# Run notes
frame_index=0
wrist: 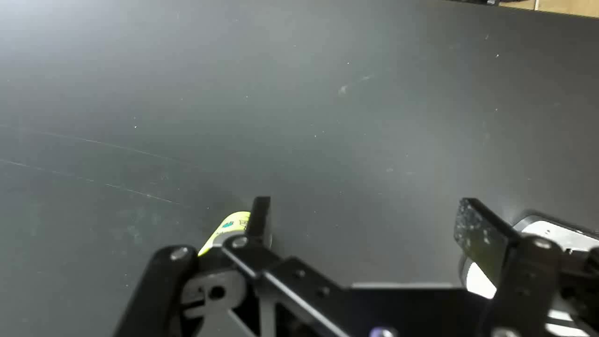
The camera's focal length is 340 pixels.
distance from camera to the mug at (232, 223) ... 50.4 cm
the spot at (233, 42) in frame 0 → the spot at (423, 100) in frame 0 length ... 26.4 cm
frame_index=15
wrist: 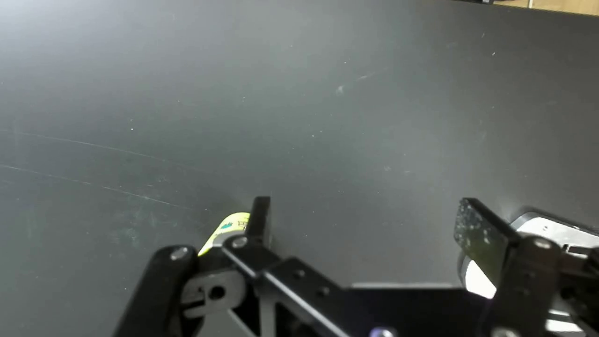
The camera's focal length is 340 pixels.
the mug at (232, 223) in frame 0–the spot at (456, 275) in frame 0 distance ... 34.8 cm
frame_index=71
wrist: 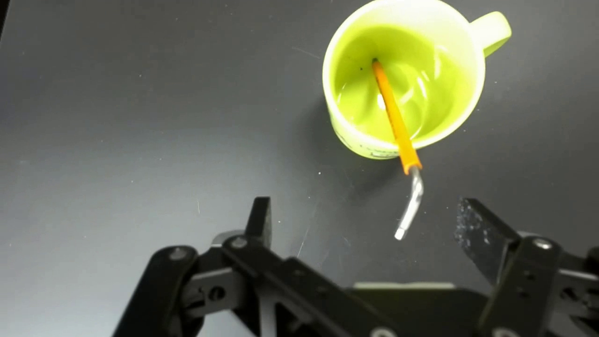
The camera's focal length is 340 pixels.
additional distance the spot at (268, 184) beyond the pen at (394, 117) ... 9.7 cm
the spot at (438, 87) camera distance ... 23.5 cm
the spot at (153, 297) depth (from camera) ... 8.9 cm
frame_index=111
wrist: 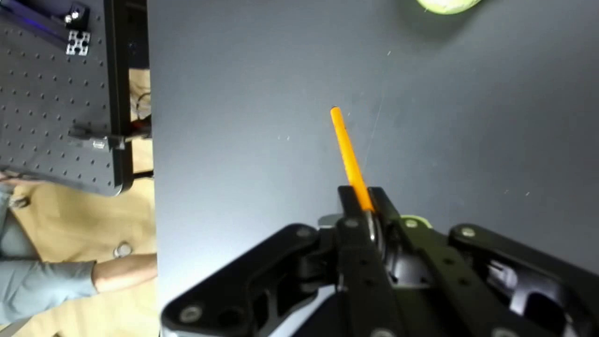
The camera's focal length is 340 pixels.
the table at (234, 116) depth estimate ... 46.2 cm
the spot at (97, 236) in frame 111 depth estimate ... 170.5 cm
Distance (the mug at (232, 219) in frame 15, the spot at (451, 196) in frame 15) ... 31.9 cm
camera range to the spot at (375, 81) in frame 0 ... 45.4 cm
